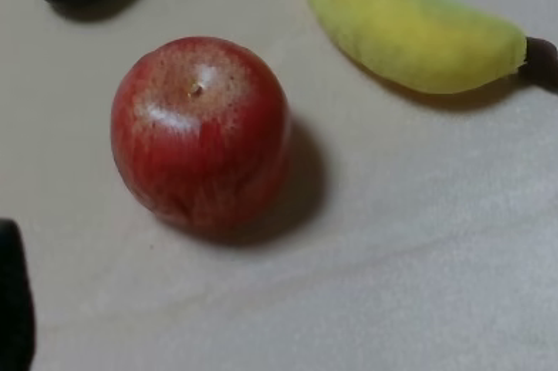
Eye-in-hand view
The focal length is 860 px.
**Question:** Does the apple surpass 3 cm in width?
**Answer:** Yep.

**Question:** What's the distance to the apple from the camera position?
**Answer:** 32.8 cm.

